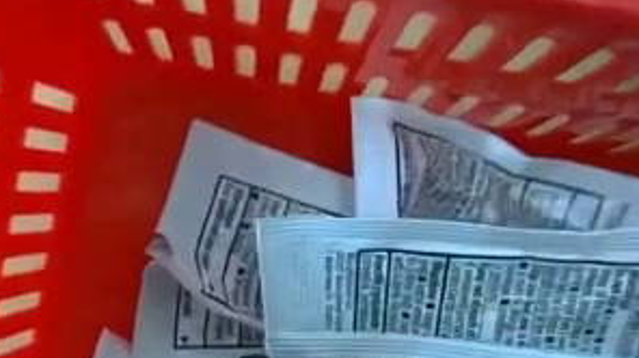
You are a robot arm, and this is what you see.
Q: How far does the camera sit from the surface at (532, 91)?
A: 10.3 cm.
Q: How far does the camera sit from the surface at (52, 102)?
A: 11.0 cm.
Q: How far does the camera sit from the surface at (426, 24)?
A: 8.7 cm.
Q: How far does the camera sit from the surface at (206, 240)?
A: 11.9 cm.
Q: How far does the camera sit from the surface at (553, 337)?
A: 12.4 cm.
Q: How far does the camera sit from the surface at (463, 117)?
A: 11.9 cm.
